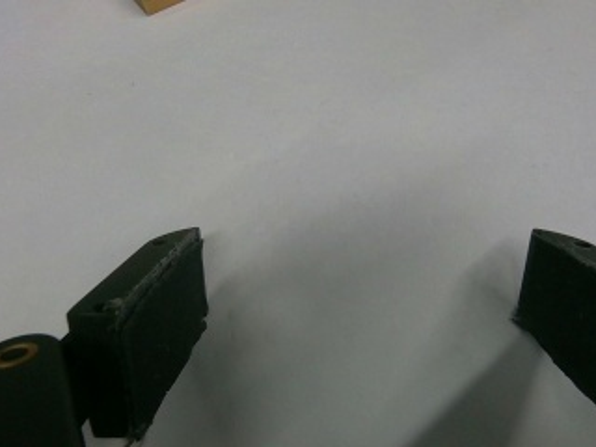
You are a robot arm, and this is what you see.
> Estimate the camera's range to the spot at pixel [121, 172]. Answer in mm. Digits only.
127
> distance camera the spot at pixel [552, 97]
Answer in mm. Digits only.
131
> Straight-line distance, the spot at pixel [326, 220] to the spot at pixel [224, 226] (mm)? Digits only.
29
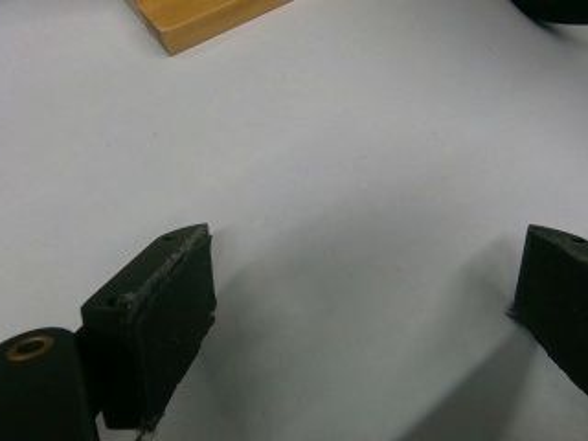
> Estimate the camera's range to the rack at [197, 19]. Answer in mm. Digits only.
148
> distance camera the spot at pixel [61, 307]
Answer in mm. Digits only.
109
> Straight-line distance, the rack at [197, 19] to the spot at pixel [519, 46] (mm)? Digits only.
120
